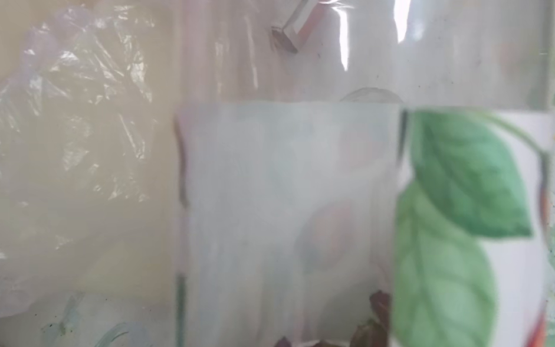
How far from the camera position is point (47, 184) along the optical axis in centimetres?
18.8

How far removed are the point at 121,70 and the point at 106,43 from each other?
11mm

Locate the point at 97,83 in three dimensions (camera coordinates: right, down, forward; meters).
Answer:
(-0.068, -0.034, 0.169)

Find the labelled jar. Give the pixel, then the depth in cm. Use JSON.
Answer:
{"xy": [363, 193], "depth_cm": 5.7}

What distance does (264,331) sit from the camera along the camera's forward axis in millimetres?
92

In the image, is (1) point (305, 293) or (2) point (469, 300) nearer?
(2) point (469, 300)

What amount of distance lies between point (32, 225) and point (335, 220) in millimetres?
186

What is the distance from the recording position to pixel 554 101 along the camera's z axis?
32.4 cm

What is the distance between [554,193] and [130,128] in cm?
31.2

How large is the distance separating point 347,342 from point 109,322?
0.44 m

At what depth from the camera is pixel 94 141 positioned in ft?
0.58

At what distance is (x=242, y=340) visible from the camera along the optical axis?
9.0 cm

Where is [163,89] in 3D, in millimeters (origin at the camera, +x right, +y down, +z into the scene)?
(-47, -35, 180)

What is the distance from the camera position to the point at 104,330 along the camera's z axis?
454 millimetres

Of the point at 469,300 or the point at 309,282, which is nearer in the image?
the point at 469,300

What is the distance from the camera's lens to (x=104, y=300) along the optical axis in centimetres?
47.1

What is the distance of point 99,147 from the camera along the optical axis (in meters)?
0.18
